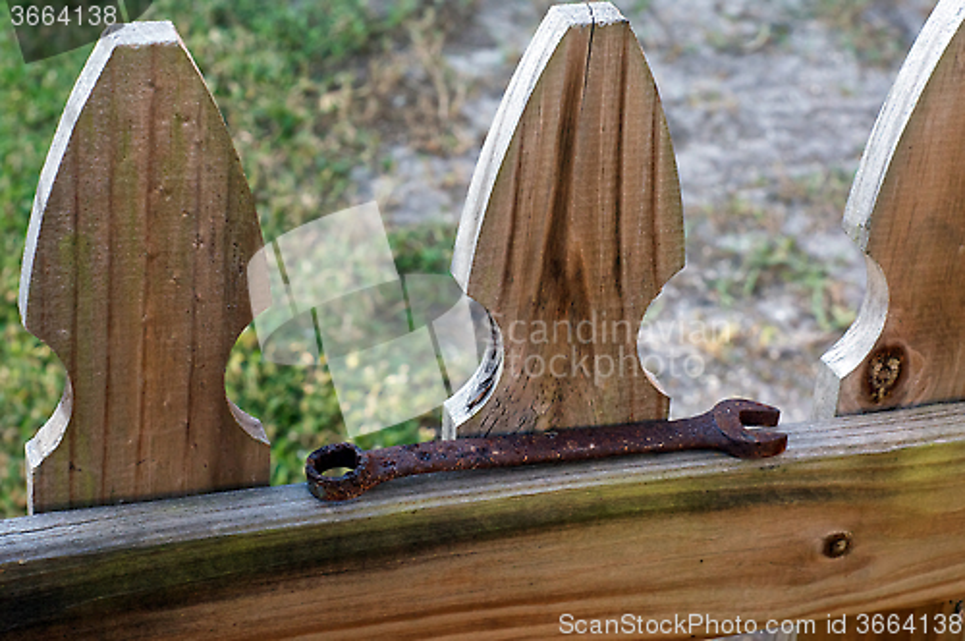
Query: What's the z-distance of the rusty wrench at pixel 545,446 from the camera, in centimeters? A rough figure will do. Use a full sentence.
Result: The distance from the camera to the rusty wrench at pixel 545,446 is 55 centimeters.
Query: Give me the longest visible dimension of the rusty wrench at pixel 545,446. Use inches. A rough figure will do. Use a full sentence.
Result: In the real world, the longest dimension of the rusty wrench at pixel 545,446 is about 7 inches.
